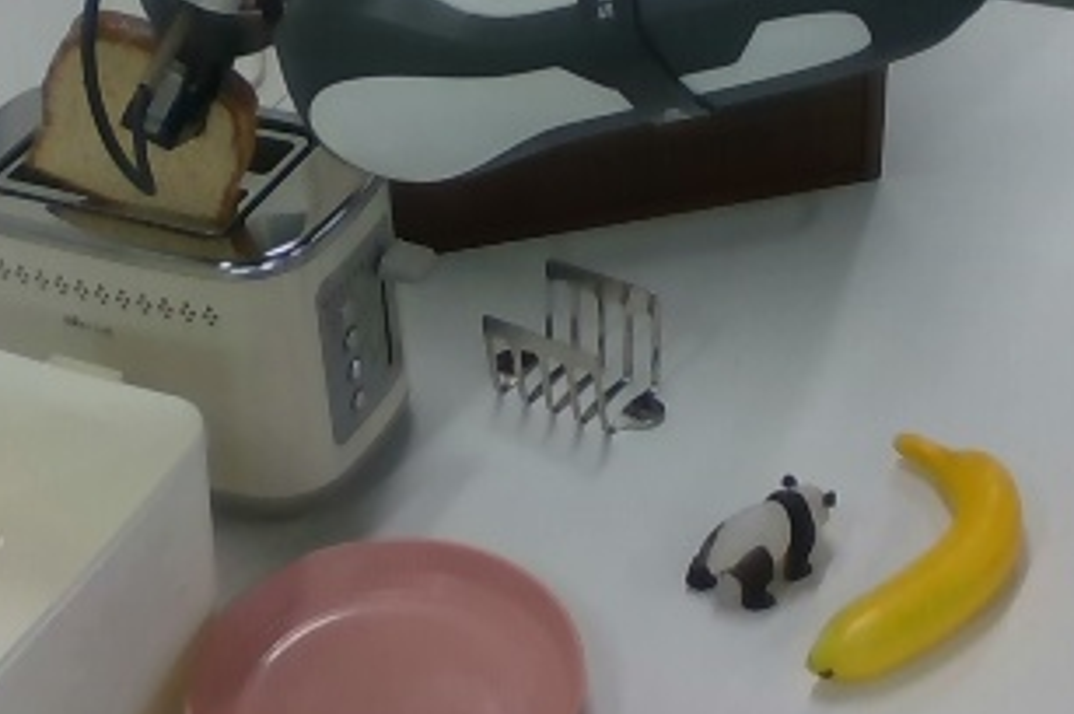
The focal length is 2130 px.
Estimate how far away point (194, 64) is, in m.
0.951
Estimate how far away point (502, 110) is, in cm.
74.2
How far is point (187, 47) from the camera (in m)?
0.938
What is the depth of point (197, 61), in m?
0.951
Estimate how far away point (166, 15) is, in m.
0.925
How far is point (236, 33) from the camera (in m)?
0.922
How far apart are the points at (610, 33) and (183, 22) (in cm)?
27.1
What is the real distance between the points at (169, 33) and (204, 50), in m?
0.017
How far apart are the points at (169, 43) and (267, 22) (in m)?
0.049
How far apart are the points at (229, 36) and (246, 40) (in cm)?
1.0
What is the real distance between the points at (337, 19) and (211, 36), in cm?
18.9
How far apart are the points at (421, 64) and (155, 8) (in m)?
0.227
